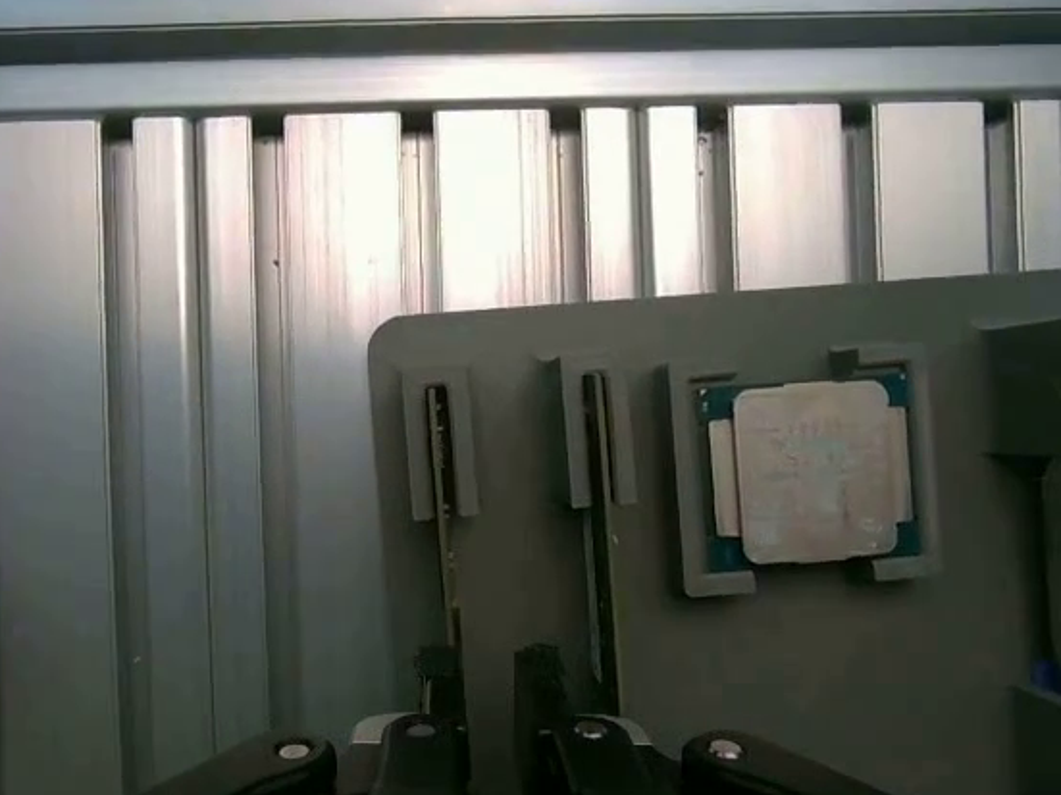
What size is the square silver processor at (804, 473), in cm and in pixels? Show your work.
Actual span ≈ 4.8 cm
Opposite edges: (714, 480), (908, 466)
Apparent span = √((908 - 714)² + (480 - 466)²) = 195 px
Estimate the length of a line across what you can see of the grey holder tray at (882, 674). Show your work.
Actual span ≈ 17.1 cm
Opposite edges: (388, 572), (1042, 565)
Apparent span = √((1042 - 388)² + (572 - 565)²) = 654 px
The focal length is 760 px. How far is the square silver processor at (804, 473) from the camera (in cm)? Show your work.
Distance from the camera = focal length × actual span / apparent span = 760 × 4.8 / 195 = 18.7 cm
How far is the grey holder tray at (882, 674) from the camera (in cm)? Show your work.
Distance from the camera = focal length × actual span / apparent span = 760 × 17.1 / 654 = 19.9 cm
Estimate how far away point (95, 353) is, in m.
0.201
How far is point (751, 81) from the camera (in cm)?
20.6
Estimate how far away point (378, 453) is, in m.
0.198
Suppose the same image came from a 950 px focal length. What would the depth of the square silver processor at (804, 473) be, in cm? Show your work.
Distance from the camera = focal length × actual span / apparent span = 950 × 4.8 / 195 = 23.4 cm
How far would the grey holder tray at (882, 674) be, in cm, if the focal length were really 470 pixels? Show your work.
Distance from the camera = focal length × actual span / apparent span = 470 × 17.1 / 654 = 12.3 cm
